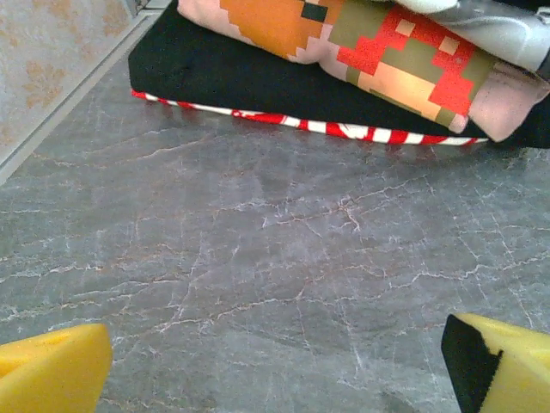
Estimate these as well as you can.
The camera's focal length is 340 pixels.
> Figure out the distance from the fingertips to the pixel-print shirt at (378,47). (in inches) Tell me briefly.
5.3 in in a straight line.
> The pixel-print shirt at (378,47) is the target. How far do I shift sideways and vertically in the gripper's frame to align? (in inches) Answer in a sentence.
You'd move 1.8 in right and 2.8 in up.
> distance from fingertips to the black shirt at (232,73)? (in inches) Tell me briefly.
Around 6.2 in, I'd say.
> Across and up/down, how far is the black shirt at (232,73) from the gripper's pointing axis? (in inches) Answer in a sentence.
Move the gripper 1.0 in left and 2.2 in up.
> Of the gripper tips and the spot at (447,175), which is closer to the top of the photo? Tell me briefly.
The spot at (447,175) is nearer the top of the photo than the gripper tips.
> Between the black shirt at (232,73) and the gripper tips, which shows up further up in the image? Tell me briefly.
In the image, the black shirt at (232,73) appears further up.
